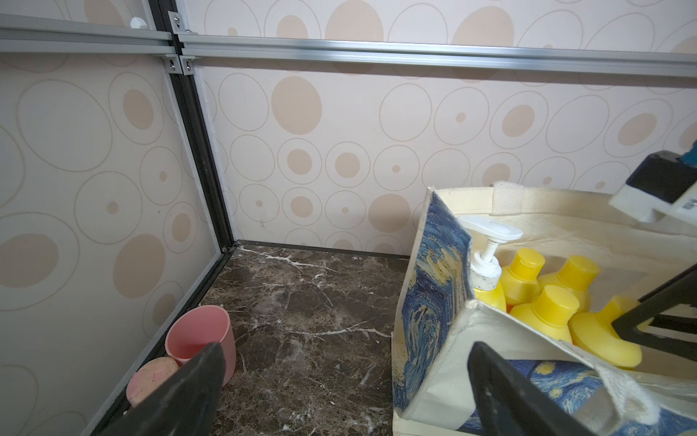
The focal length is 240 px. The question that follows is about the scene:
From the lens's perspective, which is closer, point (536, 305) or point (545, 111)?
point (536, 305)

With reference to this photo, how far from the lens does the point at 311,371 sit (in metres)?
0.397

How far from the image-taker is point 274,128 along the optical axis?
52.7cm

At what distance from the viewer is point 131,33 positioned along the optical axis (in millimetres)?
355

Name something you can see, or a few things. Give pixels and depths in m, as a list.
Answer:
- cork-topped jar [150,378]: 0.273 m
- pink cup [199,331]: 0.365 m
- shopping bag [429,302]: 0.281 m

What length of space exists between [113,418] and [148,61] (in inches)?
21.13

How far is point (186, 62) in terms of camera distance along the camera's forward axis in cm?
45.1

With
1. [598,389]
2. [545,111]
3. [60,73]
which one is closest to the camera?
[598,389]

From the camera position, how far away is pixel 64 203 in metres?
0.312

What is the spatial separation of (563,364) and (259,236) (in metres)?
0.639

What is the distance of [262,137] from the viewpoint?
1.774ft

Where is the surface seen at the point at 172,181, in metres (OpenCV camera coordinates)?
(-0.350, -0.068, 0.492)

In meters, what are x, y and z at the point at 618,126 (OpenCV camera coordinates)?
(0.530, -0.165, 0.473)

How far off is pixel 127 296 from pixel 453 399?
50.6 cm

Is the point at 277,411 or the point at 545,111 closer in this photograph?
the point at 277,411

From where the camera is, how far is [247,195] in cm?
61.9

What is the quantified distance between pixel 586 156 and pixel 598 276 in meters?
0.317

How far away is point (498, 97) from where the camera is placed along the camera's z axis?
46.6cm
